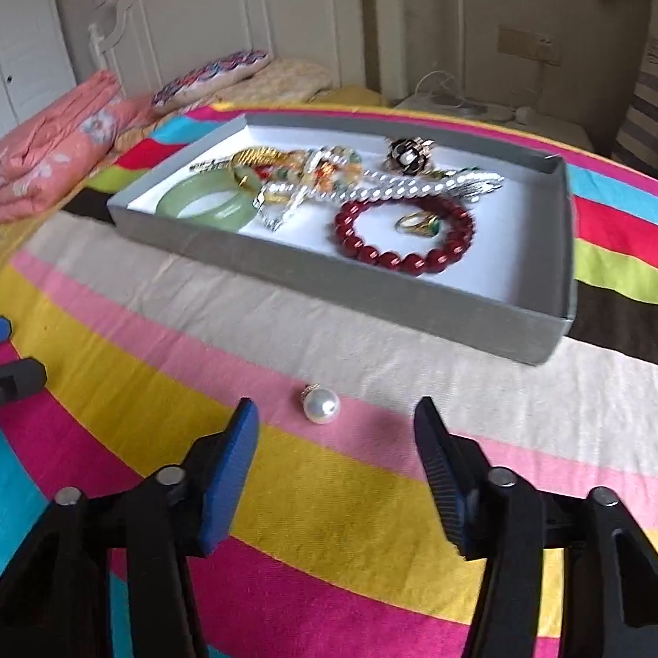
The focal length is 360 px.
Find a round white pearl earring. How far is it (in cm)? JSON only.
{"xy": [320, 405], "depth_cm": 12.9}
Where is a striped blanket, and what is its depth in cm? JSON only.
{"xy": [392, 547], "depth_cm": 10.2}
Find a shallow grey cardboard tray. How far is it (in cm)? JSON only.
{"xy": [539, 336], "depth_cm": 12.4}
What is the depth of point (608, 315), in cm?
15.2
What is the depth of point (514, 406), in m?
0.13
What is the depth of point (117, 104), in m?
0.90
